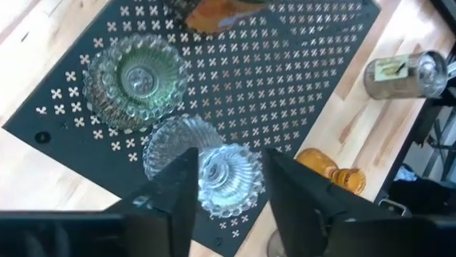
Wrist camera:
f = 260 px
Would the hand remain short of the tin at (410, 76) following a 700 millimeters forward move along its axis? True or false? False.
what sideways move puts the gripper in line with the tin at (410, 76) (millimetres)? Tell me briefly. About 310 millimeters right.
